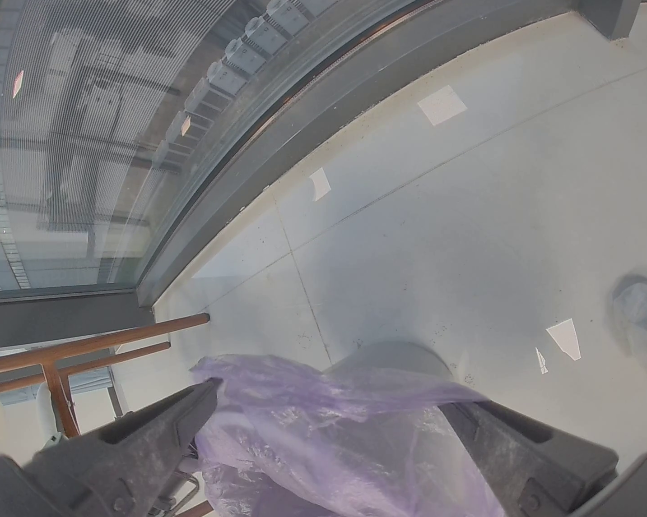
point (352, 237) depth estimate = 33.4 centimeters
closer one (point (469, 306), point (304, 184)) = point (469, 306)
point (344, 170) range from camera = 33.8 centimeters
